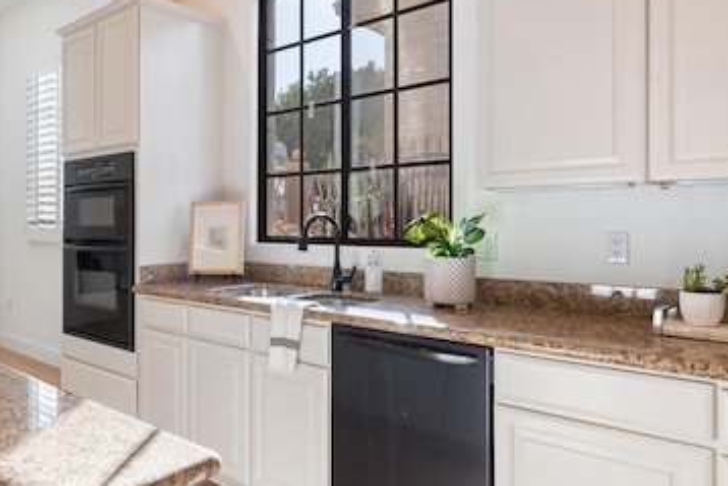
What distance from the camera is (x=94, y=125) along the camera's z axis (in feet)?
10.8

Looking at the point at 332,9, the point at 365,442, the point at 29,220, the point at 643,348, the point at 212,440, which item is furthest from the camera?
the point at 29,220

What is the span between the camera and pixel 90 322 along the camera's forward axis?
333 centimetres

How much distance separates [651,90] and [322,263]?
1.70m

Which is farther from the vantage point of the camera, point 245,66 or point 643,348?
point 245,66

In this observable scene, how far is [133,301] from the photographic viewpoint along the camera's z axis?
121 inches

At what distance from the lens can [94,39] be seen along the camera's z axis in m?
3.30

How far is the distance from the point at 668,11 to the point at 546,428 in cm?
130

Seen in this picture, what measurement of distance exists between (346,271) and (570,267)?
3.40 ft

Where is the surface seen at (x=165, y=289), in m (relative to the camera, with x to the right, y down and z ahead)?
(-1.00, 0.23, 2.87)

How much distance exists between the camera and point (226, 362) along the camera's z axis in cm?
261

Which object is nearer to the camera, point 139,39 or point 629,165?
point 629,165

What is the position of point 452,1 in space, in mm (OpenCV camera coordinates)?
(366, -1072, 2774)

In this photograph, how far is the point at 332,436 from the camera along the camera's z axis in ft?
7.49

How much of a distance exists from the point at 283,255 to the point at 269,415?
109cm

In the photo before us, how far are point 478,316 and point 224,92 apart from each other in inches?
84.8

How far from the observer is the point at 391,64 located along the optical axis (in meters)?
3.02

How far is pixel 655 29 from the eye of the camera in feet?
6.61

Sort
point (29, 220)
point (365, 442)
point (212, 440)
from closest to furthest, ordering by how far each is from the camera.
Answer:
point (365, 442)
point (212, 440)
point (29, 220)

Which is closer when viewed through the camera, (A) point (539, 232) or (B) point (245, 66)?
(A) point (539, 232)

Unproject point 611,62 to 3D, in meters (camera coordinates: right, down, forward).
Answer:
(0.76, -0.58, 2.09)

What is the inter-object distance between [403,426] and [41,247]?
4172mm

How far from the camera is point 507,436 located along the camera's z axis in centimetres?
191
